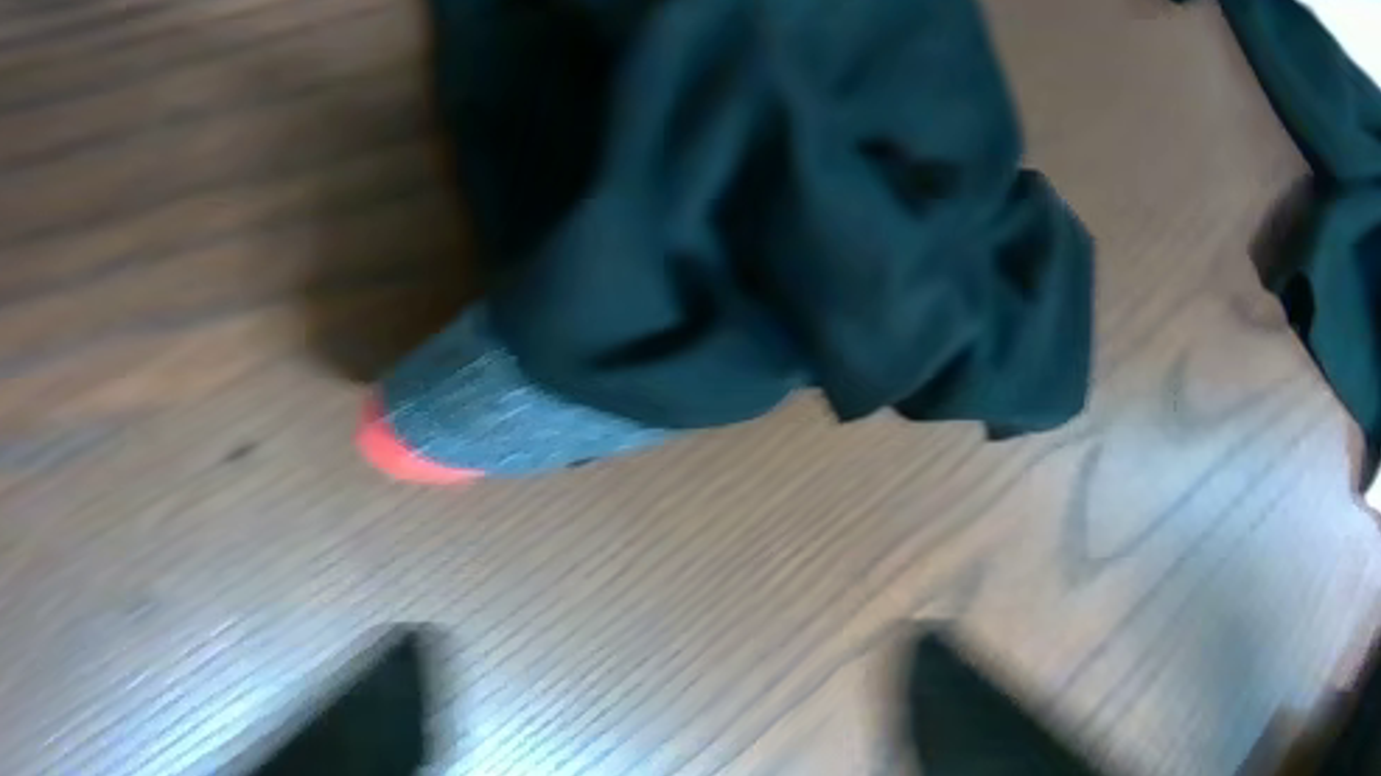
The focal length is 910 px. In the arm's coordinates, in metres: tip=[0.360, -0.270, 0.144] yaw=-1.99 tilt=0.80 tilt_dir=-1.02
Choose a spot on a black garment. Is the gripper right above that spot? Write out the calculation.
Black garment: pixel (771, 228)
Spot straight below the gripper: (355, 572)
Offset right in the picture ~ 0.052 m
Offset up in the picture ~ 0.070 m
Picture right, in the arm's axes = (cos(yaw), sin(yaw)) = (cos(-1.99), sin(-1.99)) = (-0.407, -0.913)
Picture up, in the arm's axes = (-sin(yaw), cos(yaw)) = (0.913, -0.407)
Move = offset right * picture right + offset up * picture up = 0.052 * (-0.407, -0.913) + 0.070 * (0.913, -0.407) = (0.043, -0.076) m
Target = tip + move = (0.360, -0.270) + (0.043, -0.076) = (0.403, -0.346) m
Distance to move = sqrt(0.043**2 + (-0.076)**2) = 0.087 m
Lined up (within 0.02 m)? 0.087 >= 0.02, so no
